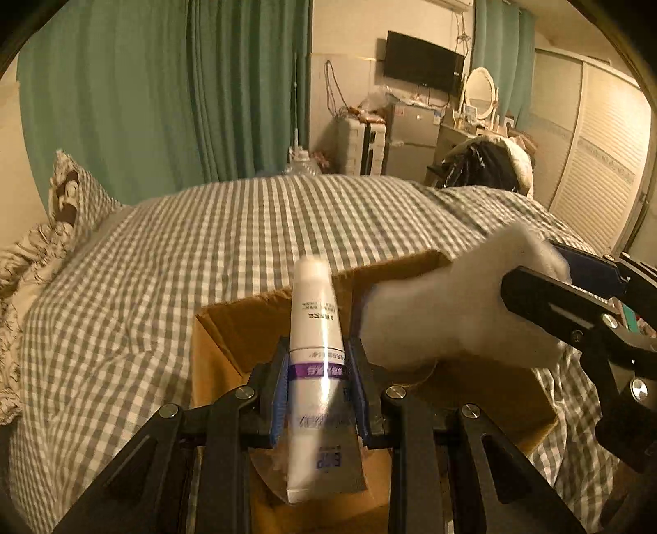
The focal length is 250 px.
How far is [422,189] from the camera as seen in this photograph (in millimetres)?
546

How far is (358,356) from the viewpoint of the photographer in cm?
9.9

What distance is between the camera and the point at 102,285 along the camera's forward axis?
0.280 m

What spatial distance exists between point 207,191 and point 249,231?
0.719 ft

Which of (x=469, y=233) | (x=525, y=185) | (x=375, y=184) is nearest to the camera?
(x=469, y=233)

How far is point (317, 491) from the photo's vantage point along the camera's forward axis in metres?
0.069

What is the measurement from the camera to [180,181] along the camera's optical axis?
1.416 metres

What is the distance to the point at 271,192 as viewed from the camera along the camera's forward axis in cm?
46.9

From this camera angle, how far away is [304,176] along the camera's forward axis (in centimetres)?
54.4

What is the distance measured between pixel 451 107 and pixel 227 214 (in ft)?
7.510

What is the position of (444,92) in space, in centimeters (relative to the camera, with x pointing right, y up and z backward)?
(108.6, 165.0, -153.6)

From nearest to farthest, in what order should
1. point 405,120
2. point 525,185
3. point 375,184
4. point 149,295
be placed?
1. point 149,295
2. point 375,184
3. point 525,185
4. point 405,120

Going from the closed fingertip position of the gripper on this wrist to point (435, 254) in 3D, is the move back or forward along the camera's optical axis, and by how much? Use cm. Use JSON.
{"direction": "forward", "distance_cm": 8.2}

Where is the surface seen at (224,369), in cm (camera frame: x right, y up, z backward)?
(-7.9, -7.3, -19.2)

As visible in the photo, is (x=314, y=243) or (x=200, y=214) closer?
(x=314, y=243)

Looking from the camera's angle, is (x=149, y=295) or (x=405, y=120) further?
(x=405, y=120)

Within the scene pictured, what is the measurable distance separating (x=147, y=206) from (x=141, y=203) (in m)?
0.050

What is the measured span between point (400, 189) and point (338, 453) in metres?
0.527

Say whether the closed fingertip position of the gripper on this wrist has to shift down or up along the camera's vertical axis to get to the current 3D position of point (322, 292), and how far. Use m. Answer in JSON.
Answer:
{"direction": "up", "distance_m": 0.030}

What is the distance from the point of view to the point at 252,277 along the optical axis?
0.312 m

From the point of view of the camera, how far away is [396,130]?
1.496 meters

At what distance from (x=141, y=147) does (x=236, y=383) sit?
129.0 centimetres

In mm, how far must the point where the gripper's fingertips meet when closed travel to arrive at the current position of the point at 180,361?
203

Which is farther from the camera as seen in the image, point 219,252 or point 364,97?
point 364,97

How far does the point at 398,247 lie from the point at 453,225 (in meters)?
0.162

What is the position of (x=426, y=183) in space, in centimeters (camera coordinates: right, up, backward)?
(70.7, 65.0, -147.6)

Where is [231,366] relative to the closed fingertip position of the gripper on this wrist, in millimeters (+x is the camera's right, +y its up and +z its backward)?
(-81, -44, -85)
